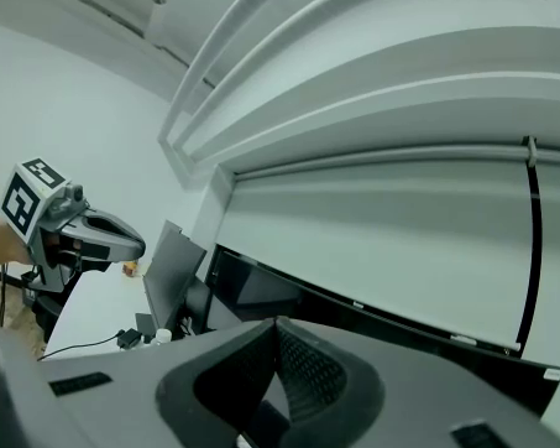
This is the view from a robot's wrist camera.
Q: i need the depth for point [168, 191]
(in centimetres) Tell me briefly.
A: The distance from the camera to point [168, 191] is 186.7 centimetres.
Q: Depth estimate for point [351, 238], please. (in centimetres) Tell me briefly.
A: Point [351, 238] is at a depth of 70.0 centimetres.
Q: Which sits further from the lens, point [305, 175] or point [398, 236]? Tell me briefly.
A: Comparing how far point [398, 236] and point [305, 175] are from the camera, the farther is point [305, 175].
Q: Give me the depth of point [373, 130]. (in centimetres) Tell me briefly.
A: Point [373, 130] sits 62.3 centimetres from the camera.
Q: How distant is point [305, 175] from point [165, 83] (centimetres)? Tell me briefly.
A: From point [165, 83] to point [305, 175] it is 214.9 centimetres.
